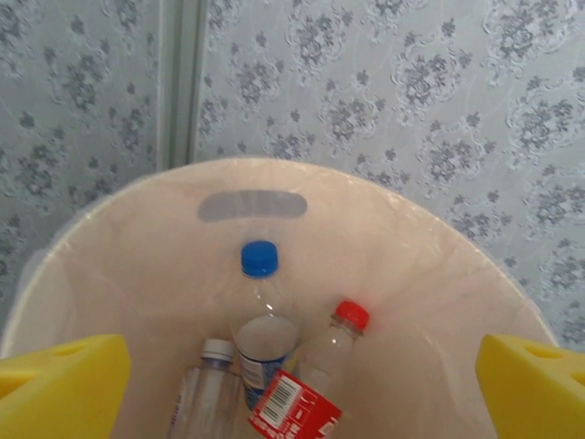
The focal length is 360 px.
**Suppose the planner mirrors the frame horizontally. Which side, left or right, holds the bin at 141,270?**
right

**Calling sorted(objects, key=lambda o: o.y) on pixel coordinates with y pointing down, which is last, the blue cap at 259,253 or the blue-capped bottle at 265,322?**
the blue-capped bottle

**Drag the bin at 141,270 horizontally toward the nearest side edge of the frame. Which of its sides is at the back, left or right?**
right

**If this image were rotated 180 degrees, which side of the white cap at 216,349 would the gripper be on, right or left?**
left

